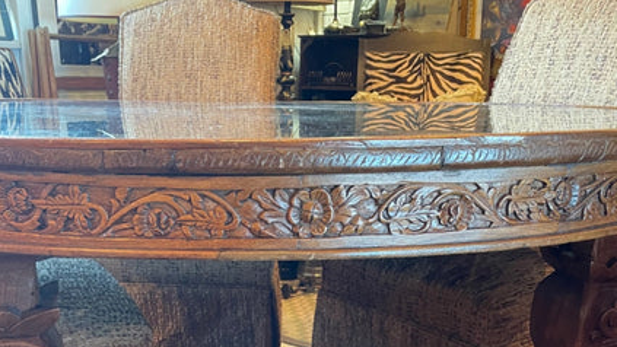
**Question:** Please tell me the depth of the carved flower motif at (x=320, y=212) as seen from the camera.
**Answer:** 166 centimetres.

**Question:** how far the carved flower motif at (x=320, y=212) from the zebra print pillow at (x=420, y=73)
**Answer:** It comes to 253 centimetres.

